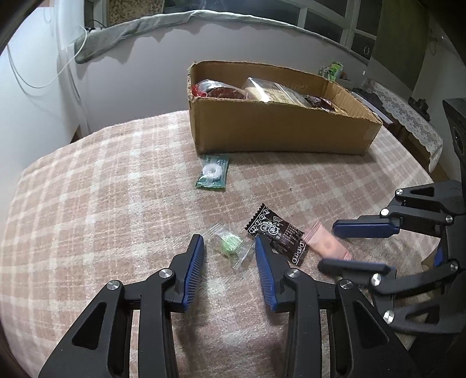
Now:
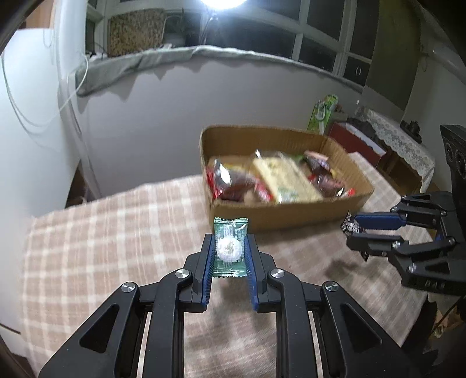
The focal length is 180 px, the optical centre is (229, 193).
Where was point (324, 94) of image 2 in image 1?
[328, 62]
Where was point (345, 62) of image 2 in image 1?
[351, 37]
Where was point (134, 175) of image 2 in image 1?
hidden
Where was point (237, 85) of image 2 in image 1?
[237, 46]
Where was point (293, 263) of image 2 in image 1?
[295, 187]
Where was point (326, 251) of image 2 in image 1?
[335, 181]
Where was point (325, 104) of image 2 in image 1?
[329, 70]
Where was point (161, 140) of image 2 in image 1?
[160, 101]
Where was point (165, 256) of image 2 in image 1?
[141, 174]
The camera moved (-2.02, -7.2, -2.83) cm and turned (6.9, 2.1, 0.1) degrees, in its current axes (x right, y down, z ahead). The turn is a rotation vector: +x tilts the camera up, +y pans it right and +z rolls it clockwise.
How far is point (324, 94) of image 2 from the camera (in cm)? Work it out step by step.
Same point in image 1: (328, 62)
Lens distortion: too large to triangulate
Depth by eye ≈ 76.2 cm
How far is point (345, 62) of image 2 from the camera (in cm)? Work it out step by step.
Same point in image 1: (351, 37)
Lens distortion: too large to triangulate
Depth by eye ≈ 131.4 cm
